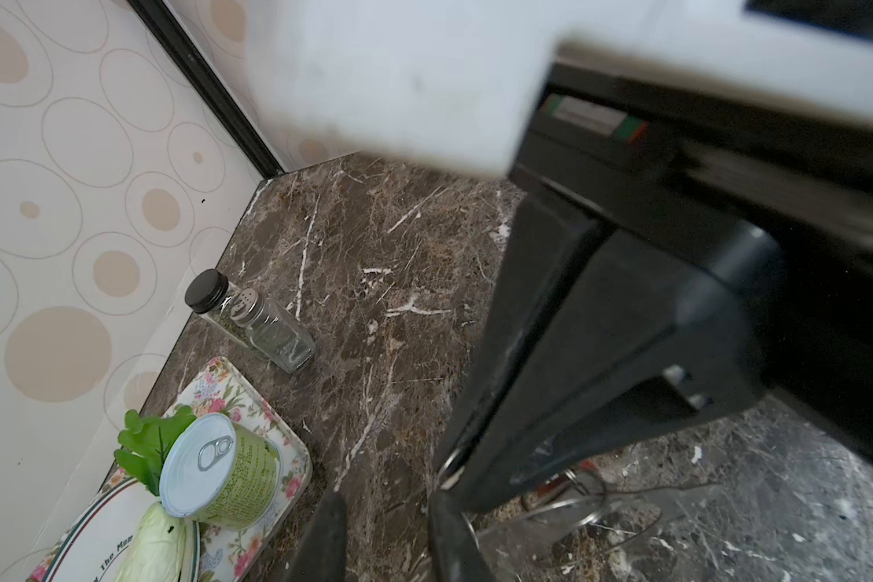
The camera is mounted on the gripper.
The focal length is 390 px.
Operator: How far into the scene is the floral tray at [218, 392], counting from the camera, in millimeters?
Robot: 439 mm
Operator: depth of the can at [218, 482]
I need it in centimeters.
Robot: 29.4 cm
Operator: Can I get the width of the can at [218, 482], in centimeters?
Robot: 9.3 cm
